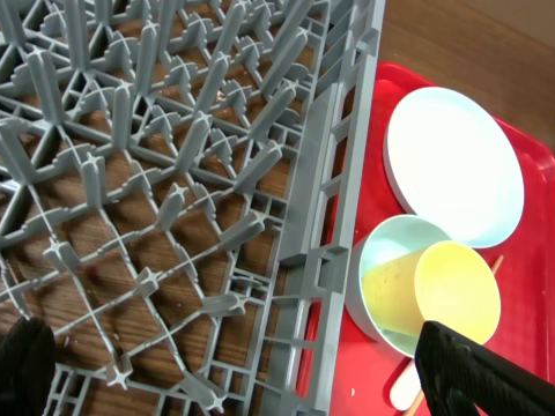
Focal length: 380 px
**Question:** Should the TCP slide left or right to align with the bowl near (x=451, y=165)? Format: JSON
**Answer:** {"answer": "right"}

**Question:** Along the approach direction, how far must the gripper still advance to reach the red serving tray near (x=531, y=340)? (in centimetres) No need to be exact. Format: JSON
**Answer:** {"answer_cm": 22}

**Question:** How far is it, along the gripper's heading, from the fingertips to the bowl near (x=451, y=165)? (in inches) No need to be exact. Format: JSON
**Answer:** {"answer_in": 13}

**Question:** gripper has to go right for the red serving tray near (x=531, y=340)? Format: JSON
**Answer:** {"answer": true}

